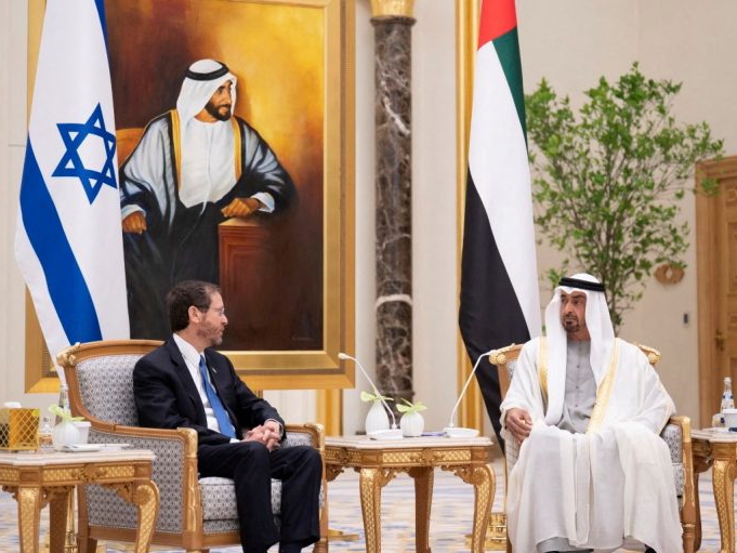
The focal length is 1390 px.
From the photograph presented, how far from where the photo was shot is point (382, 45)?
11.3 m

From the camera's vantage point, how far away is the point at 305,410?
438 inches

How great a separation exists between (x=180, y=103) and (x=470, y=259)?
2506mm

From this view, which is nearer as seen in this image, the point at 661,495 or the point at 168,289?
the point at 661,495

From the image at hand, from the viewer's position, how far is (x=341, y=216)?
885 centimetres

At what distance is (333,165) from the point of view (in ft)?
29.2

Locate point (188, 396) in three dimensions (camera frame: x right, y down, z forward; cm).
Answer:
(-69, 46, 535)

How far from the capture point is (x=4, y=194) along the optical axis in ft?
31.3

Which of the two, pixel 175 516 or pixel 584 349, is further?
pixel 584 349

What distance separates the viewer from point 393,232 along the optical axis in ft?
36.9

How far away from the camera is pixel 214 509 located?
4.98 m

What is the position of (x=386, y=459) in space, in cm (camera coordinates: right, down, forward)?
(7, 74, 566)

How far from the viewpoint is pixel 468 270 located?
6.84 m

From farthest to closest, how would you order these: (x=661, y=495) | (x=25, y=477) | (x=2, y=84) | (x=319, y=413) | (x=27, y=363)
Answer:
1. (x=319, y=413)
2. (x=2, y=84)
3. (x=27, y=363)
4. (x=661, y=495)
5. (x=25, y=477)

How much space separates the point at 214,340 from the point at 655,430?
5.93 feet

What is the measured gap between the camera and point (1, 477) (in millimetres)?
4671

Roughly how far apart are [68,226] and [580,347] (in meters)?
2.24

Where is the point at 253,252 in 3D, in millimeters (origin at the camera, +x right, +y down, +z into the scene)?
(-745, -155, 9064)

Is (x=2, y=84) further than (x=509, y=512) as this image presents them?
Yes

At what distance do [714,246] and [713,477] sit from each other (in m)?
6.43

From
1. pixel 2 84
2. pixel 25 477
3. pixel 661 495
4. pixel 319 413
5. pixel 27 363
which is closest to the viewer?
pixel 25 477

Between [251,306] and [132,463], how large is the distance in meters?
4.23

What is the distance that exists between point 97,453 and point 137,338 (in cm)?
343
